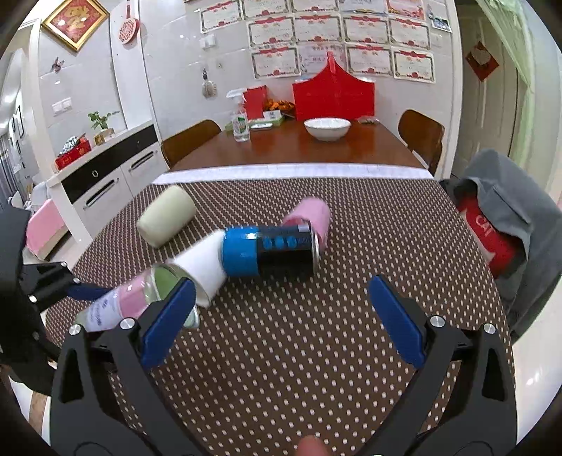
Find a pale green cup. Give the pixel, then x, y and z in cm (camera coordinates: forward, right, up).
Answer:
(167, 219), at (34.6, -20.2, -0.5)

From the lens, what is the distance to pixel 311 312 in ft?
0.776

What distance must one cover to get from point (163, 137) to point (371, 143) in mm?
1515

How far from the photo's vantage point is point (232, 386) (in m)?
0.169

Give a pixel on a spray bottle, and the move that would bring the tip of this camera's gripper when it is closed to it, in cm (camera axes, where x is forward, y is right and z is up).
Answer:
(240, 123), offset (67.2, -16.9, 41.2)

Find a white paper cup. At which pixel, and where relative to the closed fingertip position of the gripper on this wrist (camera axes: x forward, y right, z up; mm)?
(202, 263), offset (110, -94, -18)

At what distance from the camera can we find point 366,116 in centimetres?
95.3

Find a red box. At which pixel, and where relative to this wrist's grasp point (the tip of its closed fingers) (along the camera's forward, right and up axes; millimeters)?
[334,96], offset (812, 260, 636)

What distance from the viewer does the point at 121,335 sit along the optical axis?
5.5 centimetres

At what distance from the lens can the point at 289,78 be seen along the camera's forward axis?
3.557ft

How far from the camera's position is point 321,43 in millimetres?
920

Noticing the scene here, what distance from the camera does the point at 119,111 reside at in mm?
1261

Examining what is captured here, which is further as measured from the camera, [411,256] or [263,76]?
[263,76]

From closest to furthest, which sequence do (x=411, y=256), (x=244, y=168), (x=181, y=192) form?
(x=411, y=256) < (x=181, y=192) < (x=244, y=168)

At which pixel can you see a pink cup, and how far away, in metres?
(313, 216), 0.291 metres

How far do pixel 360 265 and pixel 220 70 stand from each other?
1381 millimetres

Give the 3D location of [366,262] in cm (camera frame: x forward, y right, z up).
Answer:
(28.2, 11.9, -6.4)

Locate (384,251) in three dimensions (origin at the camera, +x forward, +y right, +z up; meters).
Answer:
(0.294, 0.152, -0.052)

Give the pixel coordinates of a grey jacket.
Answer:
[502, 210]

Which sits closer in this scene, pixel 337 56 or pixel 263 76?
pixel 337 56

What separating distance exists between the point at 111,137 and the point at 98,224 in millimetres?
565

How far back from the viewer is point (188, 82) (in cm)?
116.8

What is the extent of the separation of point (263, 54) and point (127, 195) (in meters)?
1.245
